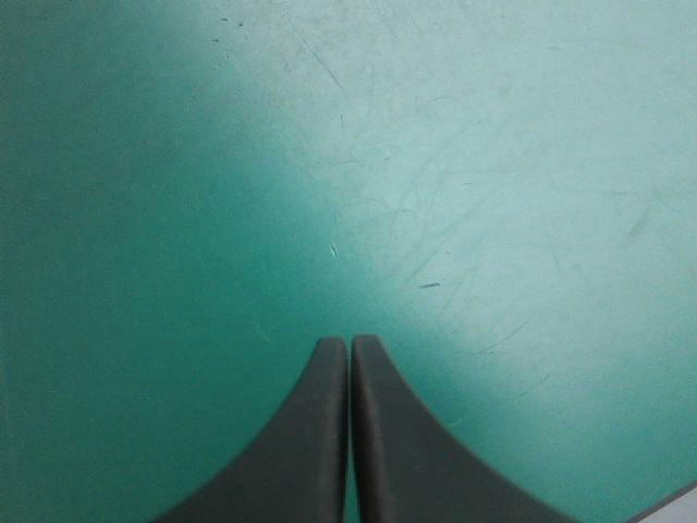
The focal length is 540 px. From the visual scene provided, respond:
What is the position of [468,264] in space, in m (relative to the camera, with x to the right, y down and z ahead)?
(0.061, 0.015, 0.264)

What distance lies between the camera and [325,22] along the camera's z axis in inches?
11.89

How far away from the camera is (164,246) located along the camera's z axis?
290 mm

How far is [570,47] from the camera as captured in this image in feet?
0.91

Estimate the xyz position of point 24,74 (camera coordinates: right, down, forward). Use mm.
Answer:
(-190, -95, 324)

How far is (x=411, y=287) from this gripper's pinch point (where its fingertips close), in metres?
0.15

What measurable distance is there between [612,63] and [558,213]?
82mm

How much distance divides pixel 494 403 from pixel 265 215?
0.15 meters

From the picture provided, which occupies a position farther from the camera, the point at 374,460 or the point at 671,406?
the point at 671,406

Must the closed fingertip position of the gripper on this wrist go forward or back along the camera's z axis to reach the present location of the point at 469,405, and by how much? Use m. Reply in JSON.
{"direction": "forward", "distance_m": 0.131}

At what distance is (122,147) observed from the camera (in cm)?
30.5

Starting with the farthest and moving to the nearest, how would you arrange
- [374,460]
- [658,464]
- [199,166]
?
[199,166], [658,464], [374,460]

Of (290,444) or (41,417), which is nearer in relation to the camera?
(290,444)

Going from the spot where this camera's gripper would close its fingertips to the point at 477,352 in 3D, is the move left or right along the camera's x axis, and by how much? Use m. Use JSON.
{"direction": "right", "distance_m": 0.061}

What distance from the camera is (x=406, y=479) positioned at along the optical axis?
6.6 centimetres

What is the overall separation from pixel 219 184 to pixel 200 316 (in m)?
0.07

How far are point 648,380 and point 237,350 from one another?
7.54 inches

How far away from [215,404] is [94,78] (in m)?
0.20

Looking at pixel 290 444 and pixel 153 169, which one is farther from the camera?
pixel 153 169

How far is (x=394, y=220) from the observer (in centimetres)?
27.4

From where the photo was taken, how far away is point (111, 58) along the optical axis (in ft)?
1.04

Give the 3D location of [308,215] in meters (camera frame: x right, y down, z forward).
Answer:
(-0.019, -0.010, 0.281)

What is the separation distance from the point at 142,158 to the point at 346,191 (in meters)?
0.12

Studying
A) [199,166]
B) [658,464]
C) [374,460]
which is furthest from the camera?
[199,166]

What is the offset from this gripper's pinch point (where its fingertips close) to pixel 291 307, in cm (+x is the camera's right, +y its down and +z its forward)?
(-2.8, 0.6, 15.3)

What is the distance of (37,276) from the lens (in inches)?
11.68

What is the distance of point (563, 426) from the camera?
0.799 feet
